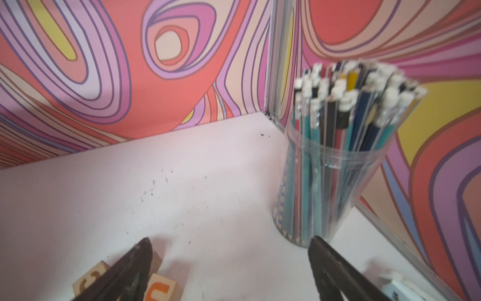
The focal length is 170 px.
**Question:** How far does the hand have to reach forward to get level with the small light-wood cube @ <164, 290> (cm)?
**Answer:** 3.1 centimeters along the approach axis.

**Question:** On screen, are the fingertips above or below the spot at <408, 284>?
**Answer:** The fingertips appear above the spot at <408, 284> in the image.

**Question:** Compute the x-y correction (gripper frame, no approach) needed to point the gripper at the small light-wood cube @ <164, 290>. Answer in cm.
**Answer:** Move the gripper 7.1 centimeters to the left and 10.8 centimeters down.

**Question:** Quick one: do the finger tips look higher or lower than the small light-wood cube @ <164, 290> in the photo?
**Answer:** The finger tips are higher in the photo.

